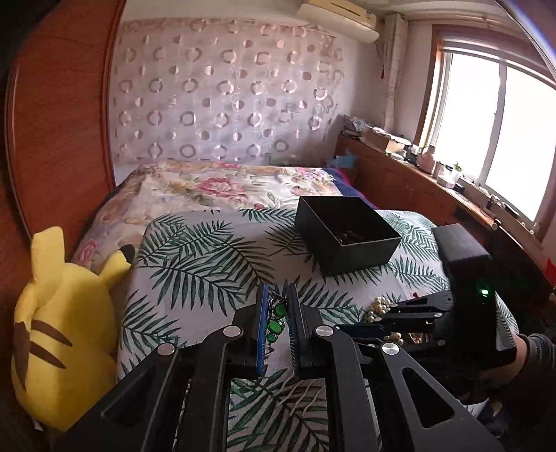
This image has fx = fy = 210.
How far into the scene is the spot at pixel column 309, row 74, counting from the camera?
1641 millimeters
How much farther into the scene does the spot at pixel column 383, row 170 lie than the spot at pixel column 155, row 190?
713 millimeters
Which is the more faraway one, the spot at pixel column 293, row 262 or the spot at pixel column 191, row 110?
The spot at pixel column 191, row 110
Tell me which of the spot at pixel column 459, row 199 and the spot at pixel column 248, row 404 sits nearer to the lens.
The spot at pixel column 248, row 404
